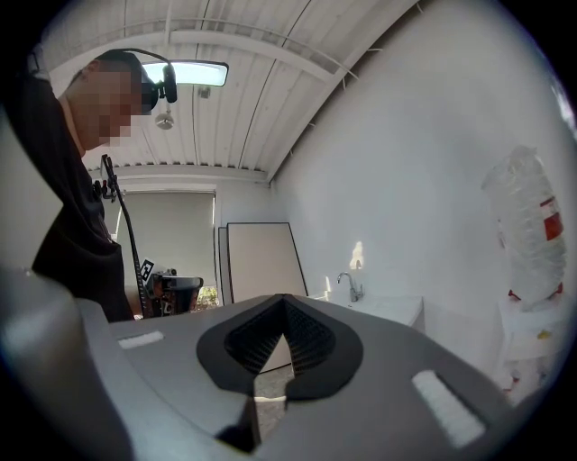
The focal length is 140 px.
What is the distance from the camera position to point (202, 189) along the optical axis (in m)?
2.250

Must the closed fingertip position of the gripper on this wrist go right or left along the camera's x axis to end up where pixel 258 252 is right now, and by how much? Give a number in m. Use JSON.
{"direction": "left", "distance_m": 0.334}

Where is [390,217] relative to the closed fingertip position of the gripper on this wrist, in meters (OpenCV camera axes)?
(0.745, -0.115, 0.695)

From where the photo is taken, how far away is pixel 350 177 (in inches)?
43.60

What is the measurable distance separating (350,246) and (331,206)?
0.442 m

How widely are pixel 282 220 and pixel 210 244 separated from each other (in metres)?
1.295

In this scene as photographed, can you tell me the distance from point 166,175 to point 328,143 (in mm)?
2541

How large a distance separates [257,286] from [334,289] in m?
0.876

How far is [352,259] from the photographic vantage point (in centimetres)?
110.1

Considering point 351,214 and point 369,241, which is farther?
point 351,214

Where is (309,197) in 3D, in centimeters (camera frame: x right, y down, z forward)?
(31.3, -36.1, 165.5)

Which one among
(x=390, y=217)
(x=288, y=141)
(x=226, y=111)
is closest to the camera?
(x=390, y=217)

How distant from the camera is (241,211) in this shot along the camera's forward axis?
90.49 inches

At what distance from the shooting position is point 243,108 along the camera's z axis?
1308 mm

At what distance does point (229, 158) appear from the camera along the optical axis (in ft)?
6.929

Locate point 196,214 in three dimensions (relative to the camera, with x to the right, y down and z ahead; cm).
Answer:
(-154.6, -20.4, 212.6)

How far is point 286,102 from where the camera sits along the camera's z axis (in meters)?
1.304

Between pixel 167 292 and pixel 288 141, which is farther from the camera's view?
pixel 288 141

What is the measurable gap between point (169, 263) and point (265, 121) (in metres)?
2.544

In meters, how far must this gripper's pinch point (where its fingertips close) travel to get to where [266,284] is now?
1.613

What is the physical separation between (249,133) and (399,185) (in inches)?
75.96

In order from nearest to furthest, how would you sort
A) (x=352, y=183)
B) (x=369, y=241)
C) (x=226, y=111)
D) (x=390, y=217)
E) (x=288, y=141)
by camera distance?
(x=390, y=217) → (x=369, y=241) → (x=352, y=183) → (x=226, y=111) → (x=288, y=141)

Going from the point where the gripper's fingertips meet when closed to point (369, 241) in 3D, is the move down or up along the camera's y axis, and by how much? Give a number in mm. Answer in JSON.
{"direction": "down", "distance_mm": 67}

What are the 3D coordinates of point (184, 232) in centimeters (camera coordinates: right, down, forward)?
(-166.5, 10.6, 195.9)

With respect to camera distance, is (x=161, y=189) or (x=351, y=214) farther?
(x=161, y=189)

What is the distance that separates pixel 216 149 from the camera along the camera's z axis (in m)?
1.839

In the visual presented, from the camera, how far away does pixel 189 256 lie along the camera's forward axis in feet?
6.230
